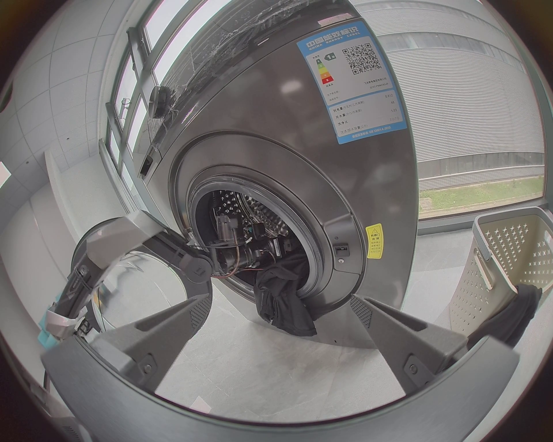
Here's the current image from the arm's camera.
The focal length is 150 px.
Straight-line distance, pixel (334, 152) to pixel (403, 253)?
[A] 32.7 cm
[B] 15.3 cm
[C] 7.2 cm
B
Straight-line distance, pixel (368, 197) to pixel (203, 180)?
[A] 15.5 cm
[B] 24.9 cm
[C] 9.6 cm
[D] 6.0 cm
B
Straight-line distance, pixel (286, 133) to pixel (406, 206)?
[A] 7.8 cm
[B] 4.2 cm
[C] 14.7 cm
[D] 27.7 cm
C
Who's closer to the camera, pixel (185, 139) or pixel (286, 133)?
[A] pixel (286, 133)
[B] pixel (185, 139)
A
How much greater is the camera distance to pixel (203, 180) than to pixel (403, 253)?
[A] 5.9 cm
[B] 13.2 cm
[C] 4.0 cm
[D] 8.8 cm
D
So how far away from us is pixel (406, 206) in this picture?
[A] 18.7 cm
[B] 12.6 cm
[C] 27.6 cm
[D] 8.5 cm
B
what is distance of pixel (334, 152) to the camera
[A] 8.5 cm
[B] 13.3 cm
B
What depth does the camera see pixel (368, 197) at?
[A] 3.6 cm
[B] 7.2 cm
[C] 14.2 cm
C
